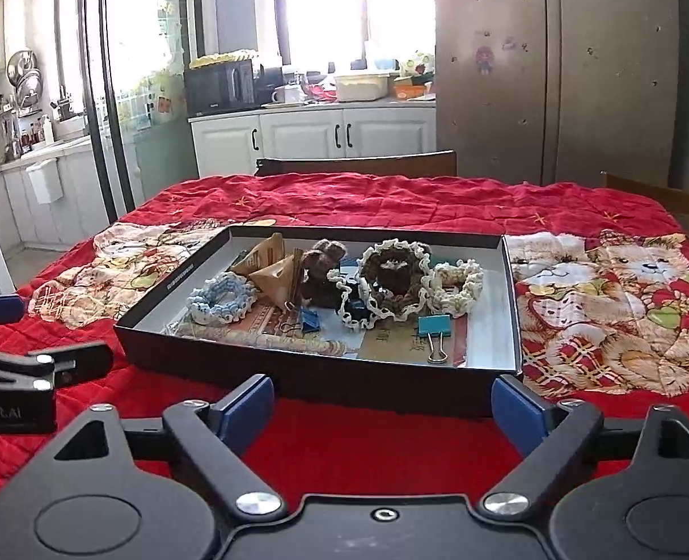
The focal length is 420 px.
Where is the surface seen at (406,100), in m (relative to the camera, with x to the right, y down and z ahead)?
(0.279, -0.850, 1.856)

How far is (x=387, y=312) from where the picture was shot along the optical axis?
34.6cm

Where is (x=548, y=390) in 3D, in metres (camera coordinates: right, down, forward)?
(0.144, 0.079, 0.270)

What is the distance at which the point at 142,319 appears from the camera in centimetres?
36.0

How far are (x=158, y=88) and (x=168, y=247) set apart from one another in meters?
1.965

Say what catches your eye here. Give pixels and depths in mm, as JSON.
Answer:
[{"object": "red quilt", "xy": [387, 204], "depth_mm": 613}, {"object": "blue scrunchie", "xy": [219, 297], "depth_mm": 411}, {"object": "black tray", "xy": [296, 374], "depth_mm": 281}]

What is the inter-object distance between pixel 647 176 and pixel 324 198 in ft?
4.285

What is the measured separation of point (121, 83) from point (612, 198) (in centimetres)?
217.4

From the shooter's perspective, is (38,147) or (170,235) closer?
(170,235)

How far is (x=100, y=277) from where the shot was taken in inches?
19.74

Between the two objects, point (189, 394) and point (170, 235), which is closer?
point (189, 394)

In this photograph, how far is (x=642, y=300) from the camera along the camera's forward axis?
0.344 metres

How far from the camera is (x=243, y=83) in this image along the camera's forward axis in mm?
1955

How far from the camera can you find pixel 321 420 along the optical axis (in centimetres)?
27.4

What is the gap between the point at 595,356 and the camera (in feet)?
0.942

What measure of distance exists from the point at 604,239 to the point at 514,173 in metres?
1.046

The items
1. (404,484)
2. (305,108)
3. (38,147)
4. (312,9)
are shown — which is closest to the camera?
(404,484)

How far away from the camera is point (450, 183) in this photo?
2.237ft
